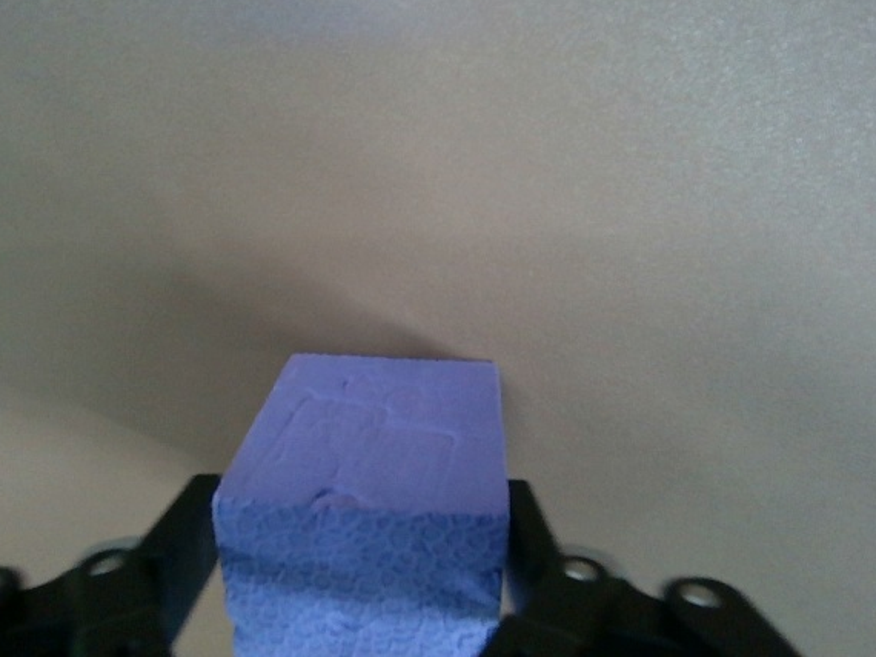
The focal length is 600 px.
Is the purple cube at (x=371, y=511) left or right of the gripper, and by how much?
right: 0.5 centimeters
